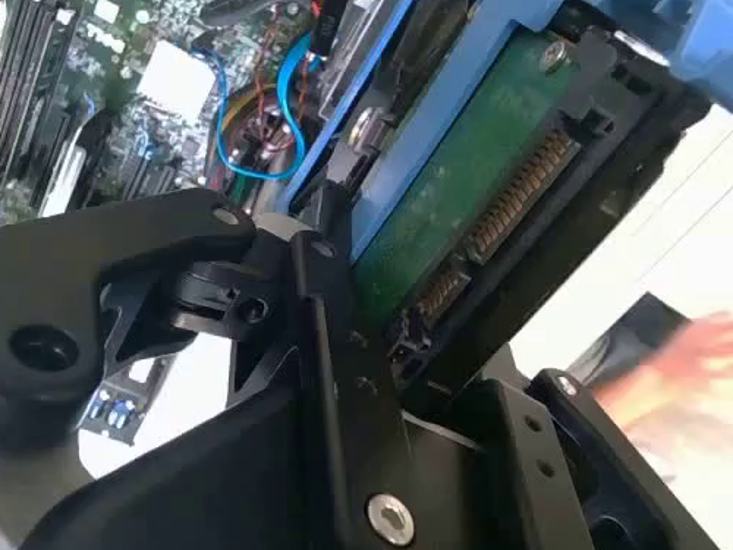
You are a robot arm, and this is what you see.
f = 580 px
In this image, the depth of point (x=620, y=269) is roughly 20.5 inches.
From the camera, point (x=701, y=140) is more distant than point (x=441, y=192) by 13.3 inches.
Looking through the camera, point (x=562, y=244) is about 3.8 inches away.
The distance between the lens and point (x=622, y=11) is 3.6 inches.
